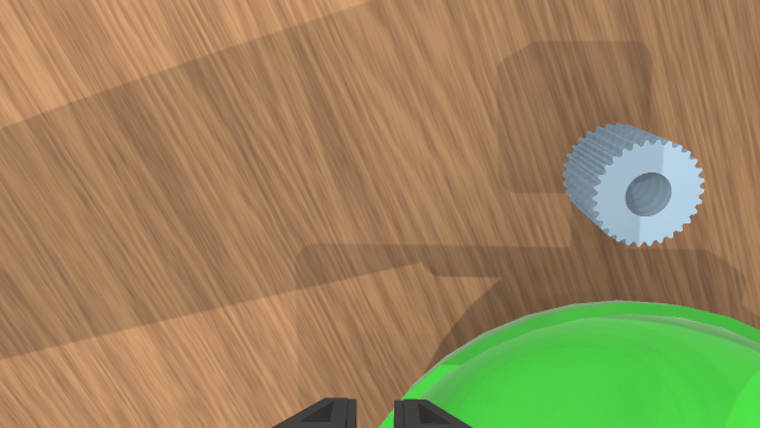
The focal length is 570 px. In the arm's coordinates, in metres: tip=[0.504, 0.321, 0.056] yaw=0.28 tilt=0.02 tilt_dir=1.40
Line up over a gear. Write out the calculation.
Gear: pixel (647, 195)
Going straight down, the gripper lands at: (375, 255)
Offset right in the image ≈ 0.070 m
Offset up in the image ≈ 0.024 m
Image right, in the arm's axes = (cos(yaw), sin(yaw)) = (cos(0.28), sin(0.28)) = (0.961, 0.276)
Image up, in the arm's axes = (-sin(yaw), cos(yaw)) = (-0.276, 0.961)
Move = offset right × image right + offset up × image up = 0.070 × (0.961, 0.276) + 0.024 × (-0.276, 0.961) = (0.061, 0.042) m
Goal = tip + move = (0.504, 0.321) + (0.061, 0.042) = (0.565, 0.363) m
Distance to move = √(0.061² + 0.042²) = 0.074 m
Already lined up (within 0.02 m)? 0.074 ≥ 0.02, so no
